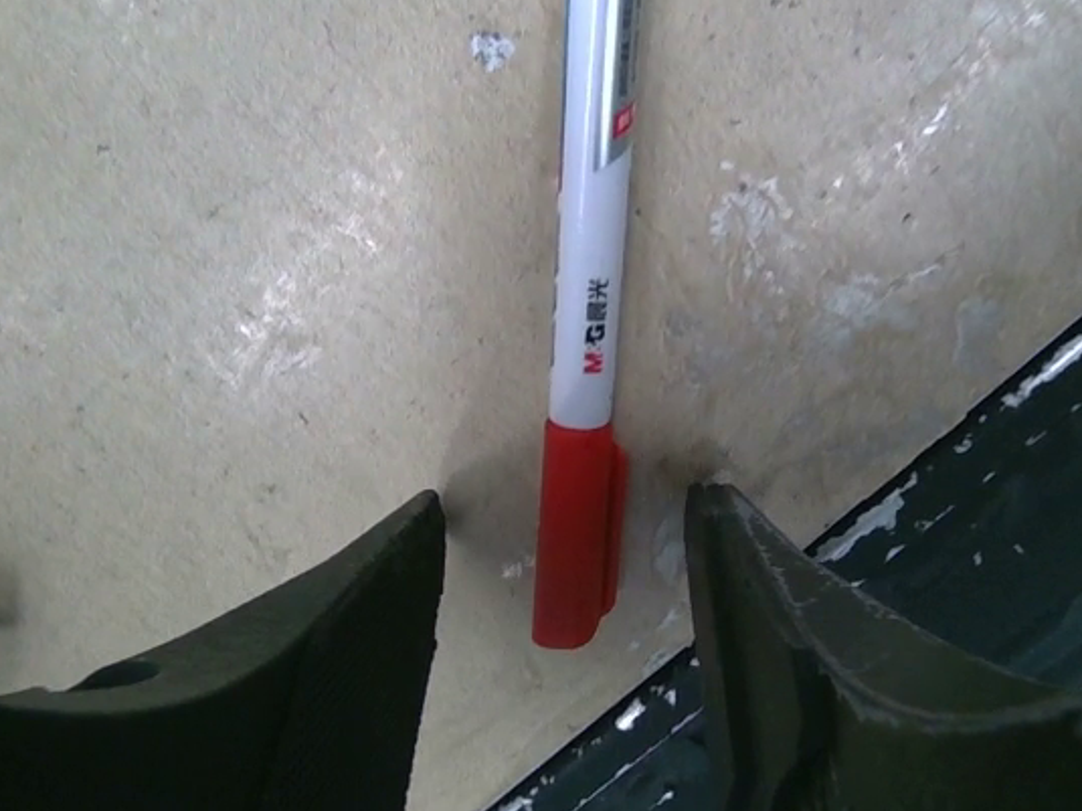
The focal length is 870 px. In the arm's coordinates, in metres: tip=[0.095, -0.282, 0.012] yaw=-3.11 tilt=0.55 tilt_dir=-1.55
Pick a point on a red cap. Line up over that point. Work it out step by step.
Red cap: pixel (579, 534)
Where the gripper would land: (579, 498)
Error right in the image: about 0.001 m
Error up in the image: about -0.005 m
Image right, in the arm's axes = (cos(yaw), sin(yaw)) = (cos(-3.11), sin(-3.11)) = (-1.000, -0.032)
Image up, in the arm's axes = (-sin(yaw), cos(yaw)) = (0.032, -1.000)
Move = error right * image right + error up * image up = 0.001 * (-1.000, -0.032) + (-0.005) * (0.032, -1.000) = (-0.001, 0.005) m
Goal = tip + move = (0.095, -0.282) + (-0.001, 0.005) = (0.094, -0.277) m
Length of the move = sqrt((-0.001)^2 + 0.005^2) = 0.005 m
Already lined up (within 0.02 m)? 0.005 < 0.02, so yes
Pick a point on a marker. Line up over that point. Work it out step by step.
Marker: pixel (579, 449)
Where the gripper would land: (579, 498)
Error right in the image: about 0.000 m
Error up in the image: about 0.011 m
Image right, in the arm's axes = (cos(yaw), sin(yaw)) = (cos(-3.11), sin(-3.11)) = (-1.000, -0.032)
Image up, in the arm's axes = (-sin(yaw), cos(yaw)) = (0.032, -1.000)
Move = error right * image right + error up * image up = 0.000 * (-1.000, -0.032) + 0.011 * (0.032, -1.000) = (0.000, -0.011) m
Goal = tip + move = (0.095, -0.282) + (0.000, -0.011) = (0.095, -0.293) m
Length of the move = sqrt(0.000^2 + (-0.011)^2) = 0.011 m
Already lined up (within 0.02 m)? 0.011 < 0.02, so yes
